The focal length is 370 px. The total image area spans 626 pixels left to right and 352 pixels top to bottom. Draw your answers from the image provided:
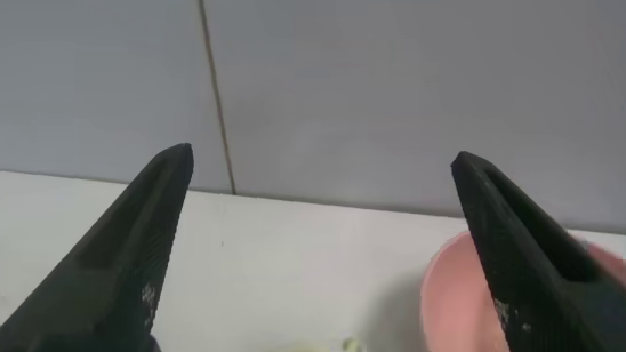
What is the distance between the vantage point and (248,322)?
27.4cm

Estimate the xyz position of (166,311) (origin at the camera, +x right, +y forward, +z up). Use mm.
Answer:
(-113, 277, -104)

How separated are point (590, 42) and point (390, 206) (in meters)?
0.189

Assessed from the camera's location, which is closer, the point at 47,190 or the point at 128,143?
the point at 128,143

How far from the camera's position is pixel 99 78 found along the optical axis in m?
0.286

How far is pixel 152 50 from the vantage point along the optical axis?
0.867 ft

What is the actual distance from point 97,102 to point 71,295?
0.286 meters

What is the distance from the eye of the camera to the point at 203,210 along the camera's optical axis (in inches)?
13.74

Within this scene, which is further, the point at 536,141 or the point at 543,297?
the point at 536,141

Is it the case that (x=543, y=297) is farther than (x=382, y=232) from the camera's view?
No

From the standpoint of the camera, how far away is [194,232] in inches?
12.99

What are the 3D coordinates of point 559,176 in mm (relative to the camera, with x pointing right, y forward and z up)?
(198, 309, 0)

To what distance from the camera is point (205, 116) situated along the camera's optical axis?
0.990ft

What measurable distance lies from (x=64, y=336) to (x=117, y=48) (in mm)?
260

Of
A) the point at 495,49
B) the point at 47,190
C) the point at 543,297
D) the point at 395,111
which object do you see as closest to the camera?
the point at 543,297

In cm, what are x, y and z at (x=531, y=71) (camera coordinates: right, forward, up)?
(14.2, 24.8, 6.8)

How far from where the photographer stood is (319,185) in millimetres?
344

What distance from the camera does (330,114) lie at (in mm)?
288

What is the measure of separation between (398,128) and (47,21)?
27.1 cm

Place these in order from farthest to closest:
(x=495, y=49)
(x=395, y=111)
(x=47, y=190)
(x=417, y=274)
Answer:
(x=47, y=190)
(x=417, y=274)
(x=395, y=111)
(x=495, y=49)

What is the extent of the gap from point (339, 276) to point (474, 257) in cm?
10.3

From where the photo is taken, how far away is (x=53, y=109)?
313 mm

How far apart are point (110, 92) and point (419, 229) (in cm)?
29.2
